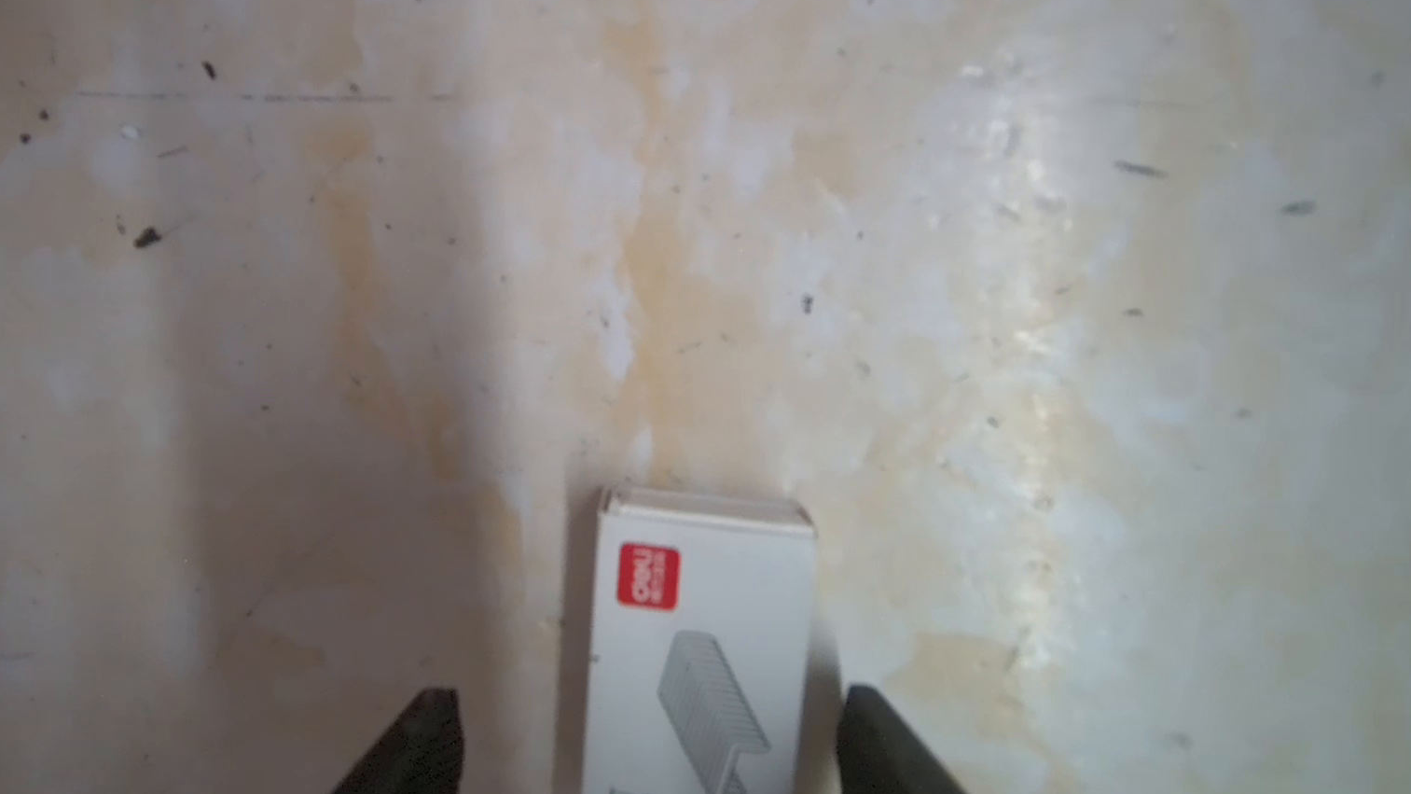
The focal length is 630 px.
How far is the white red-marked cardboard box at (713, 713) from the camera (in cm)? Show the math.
Physical span ≈ 2.9 cm
Opposite edges: (588, 705), (800, 720)
Span in pixels = sqrt((800 - 588)^2 + (720 - 705)^2) = 213 px
Distance = focal length * physical span / span in pixels = 630 * 2.9 / 213 = 8.6 cm
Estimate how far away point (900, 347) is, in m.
0.096
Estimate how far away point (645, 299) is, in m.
0.100
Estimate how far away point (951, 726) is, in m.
0.100
